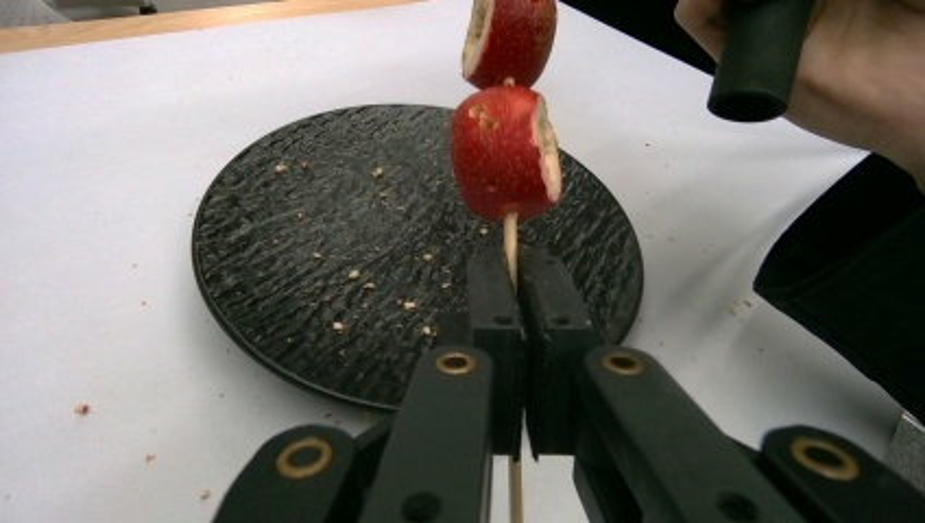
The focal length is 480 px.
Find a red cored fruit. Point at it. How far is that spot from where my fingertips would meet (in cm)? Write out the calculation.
Where the fingertips would meet: pixel (503, 293), depth ≈ 11.4 cm
Red cored fruit: pixel (502, 136), depth ≈ 9.1 cm
Ahead = object depth - fingertip depth = 9.1 - 11.4 = -2.3 cm
Right of the fingertips ≈ -0.2 cm
Down from the fingertips ≈ -3.2 cm
Total distance = sqrt(ahead^2 + right^2 + down^2) = sqrt((-2.3)^2 + (-0.2)^2 + (-3.2)^2) = 3.9 cm
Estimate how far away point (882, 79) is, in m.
0.15
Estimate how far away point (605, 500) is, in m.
0.07
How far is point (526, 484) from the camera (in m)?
0.17
